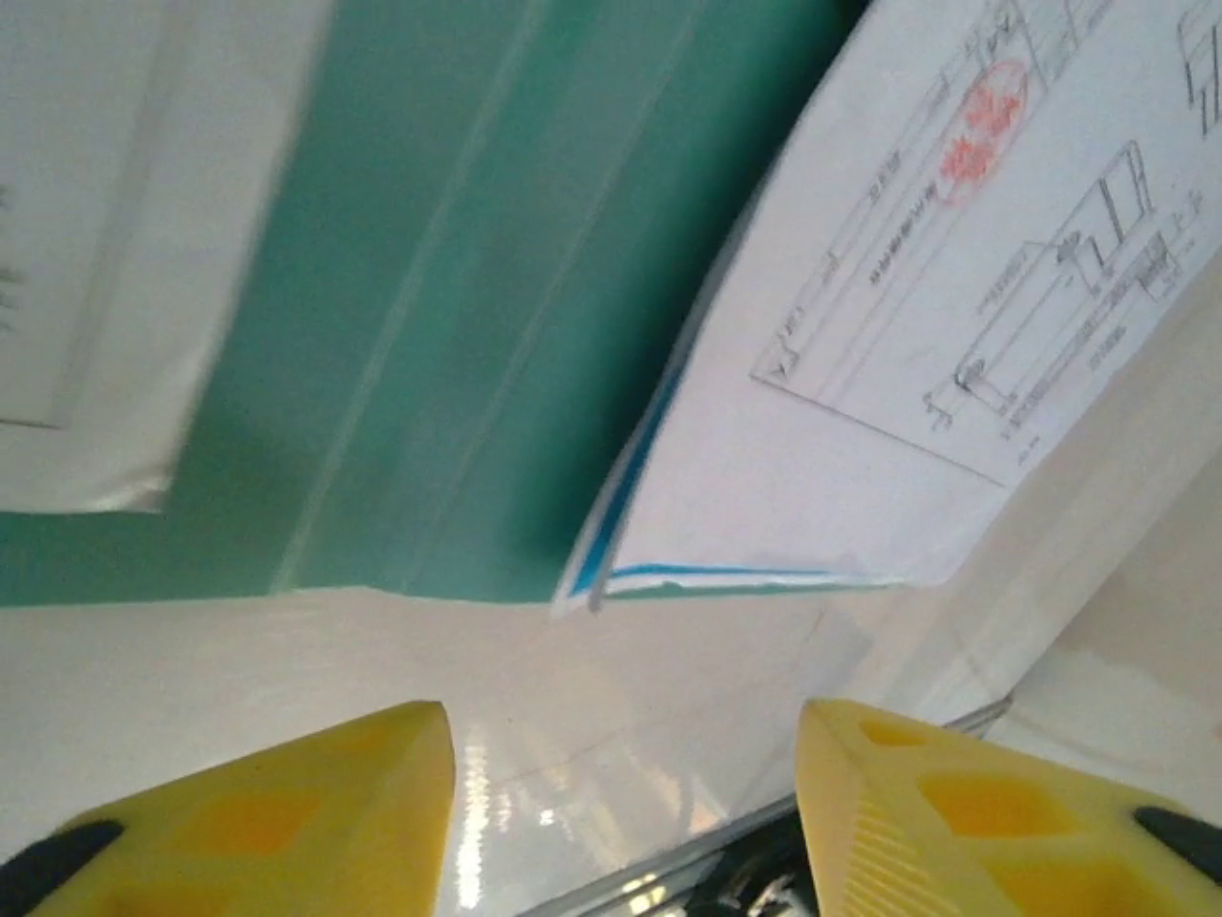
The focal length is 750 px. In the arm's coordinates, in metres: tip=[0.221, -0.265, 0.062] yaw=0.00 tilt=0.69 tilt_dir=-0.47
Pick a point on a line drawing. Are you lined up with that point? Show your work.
Line drawing: at (1020, 46)
Where the gripper would land if lowered vertically: (459, 531)
Error right in the image ≈ 0.115 m
Error up in the image ≈ 0.053 m
Image right, in the arm's axes = (cos(yaw), sin(yaw)) = (cos(0.00), sin(0.00)) = (1.000, 0.000)
Image up, in the arm's axes = (-sin(yaw), cos(yaw)) = (0.000, 1.000)
Move = error right · image right + error up · image up = 0.115 · (1.000, 0.000) + 0.053 · (0.000, 1.000) = (0.115, 0.053) m
New position = tip + move = (0.221, -0.265) + (0.115, 0.053) = (0.336, -0.212) m
Length of the move = √(0.115² + 0.053²) = 0.127 m
Lined up (within 0.02 m)? 0.127 ≥ 0.02, so no
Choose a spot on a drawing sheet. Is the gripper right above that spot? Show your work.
Drawing sheet: at (990, 209)
Where the gripper would land if lowered vertically: (459, 531)
Error right in the image ≈ 0.124 m
Error up in the image ≈ 0.021 m
Image right, in the arm's axes = (cos(yaw), sin(yaw)) = (cos(0.00), sin(0.00)) = (1.000, 0.000)
Image up, in the arm's axes = (-sin(yaw), cos(yaw)) = (0.000, 1.000)
Move = error right · image right + error up · image up = 0.124 · (1.000, 0.000) + 0.021 · (0.000, 1.000) = (0.124, 0.021) m
New position = tip + move = (0.221, -0.265) + (0.124, 0.021) = (0.345, -0.244) m
Length of the move = √(0.124² + 0.021²) = 0.126 m
Lined up (within 0.02 m)? 0.126 ≥ 0.02, so no
